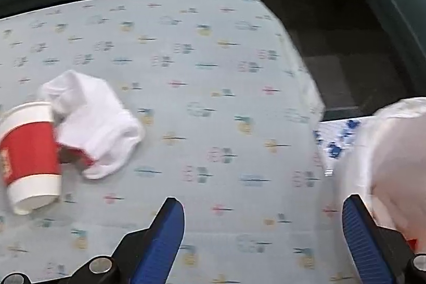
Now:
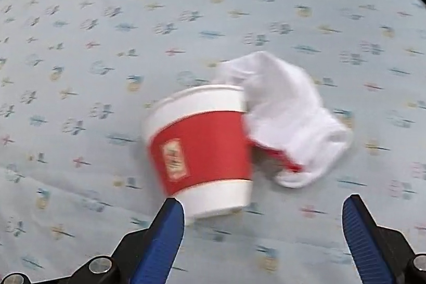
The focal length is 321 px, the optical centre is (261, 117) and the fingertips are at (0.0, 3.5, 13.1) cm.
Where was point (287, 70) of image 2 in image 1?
[83, 82]
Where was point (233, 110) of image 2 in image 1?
[43, 120]
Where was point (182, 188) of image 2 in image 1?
[9, 184]
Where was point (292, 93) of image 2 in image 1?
[85, 101]
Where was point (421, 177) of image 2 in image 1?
[219, 160]
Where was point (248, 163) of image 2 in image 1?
[57, 161]
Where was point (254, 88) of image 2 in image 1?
[66, 101]
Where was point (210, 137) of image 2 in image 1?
[26, 143]
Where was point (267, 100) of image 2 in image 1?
[76, 109]
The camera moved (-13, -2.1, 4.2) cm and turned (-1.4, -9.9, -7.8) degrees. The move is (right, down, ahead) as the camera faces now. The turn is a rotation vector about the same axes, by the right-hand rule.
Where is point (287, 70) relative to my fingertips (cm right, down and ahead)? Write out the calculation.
In image 1: (83, 82)
Lens distortion: too large to triangulate
Depth by eye: about 24.4 cm
Right of the camera = (x - centre x) * depth / focal length = (287 - 261) * 24.4 / 321 = 2.0 cm
Down from the camera = (y - centre y) * depth / focal length = (70 - 117) * 24.4 / 321 = -3.6 cm
From the fingertips = (right, down, depth) - fingertips = (2.0, -3.6, 24.4) - (0.0, 3.5, 13.1) = (2.0, -7.1, 11.3) cm
Between the fingers? no
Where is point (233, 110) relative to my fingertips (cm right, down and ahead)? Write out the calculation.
In image 1: (43, 120)
Lens distortion: too large to triangulate
Depth by eye: about 22.6 cm
Right of the camera = (x - centre x) * depth / focal length = (233 - 261) * 22.6 / 321 = -2.0 cm
Down from the camera = (y - centre y) * depth / focal length = (110 - 117) * 22.6 / 321 = -0.5 cm
From the fingertips = (right, down, depth) - fingertips = (-2.0, -0.5, 22.6) - (0.0, 3.5, 13.1) = (-2.0, -4.0, 9.5) cm
Between the fingers? no
